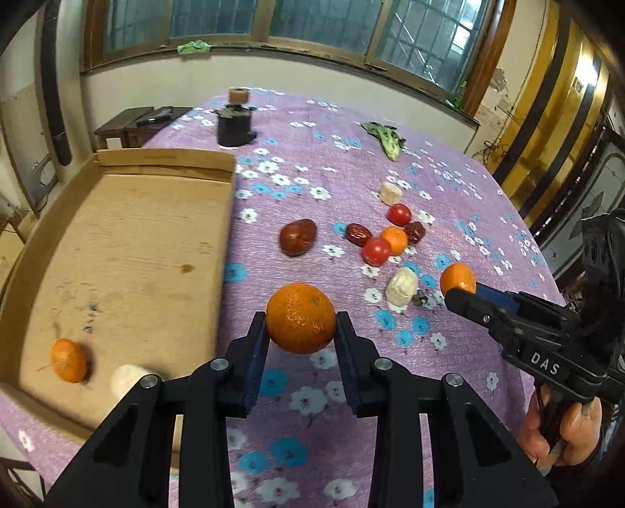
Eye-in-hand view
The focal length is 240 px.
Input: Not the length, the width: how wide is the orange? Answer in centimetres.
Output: 3.3 cm
